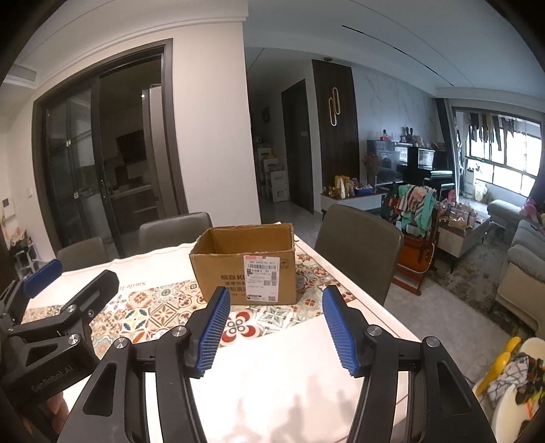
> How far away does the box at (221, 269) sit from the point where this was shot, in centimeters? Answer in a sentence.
Relative to the camera, the box at (221, 269) sits at a depth of 44.6 cm.
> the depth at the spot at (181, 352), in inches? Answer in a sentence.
The spot at (181, 352) is at a depth of 2.6 in.
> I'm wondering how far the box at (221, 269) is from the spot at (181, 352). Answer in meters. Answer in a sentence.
The box at (221, 269) lies at a distance from the spot at (181, 352) of about 0.389 m.
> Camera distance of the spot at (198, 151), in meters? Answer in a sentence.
The spot at (198, 151) sits 1.452 m from the camera.
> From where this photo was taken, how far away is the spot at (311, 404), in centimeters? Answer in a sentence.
Seen from the camera, the spot at (311, 404) lies at a depth of 25.3 cm.
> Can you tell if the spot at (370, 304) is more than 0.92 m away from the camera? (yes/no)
no
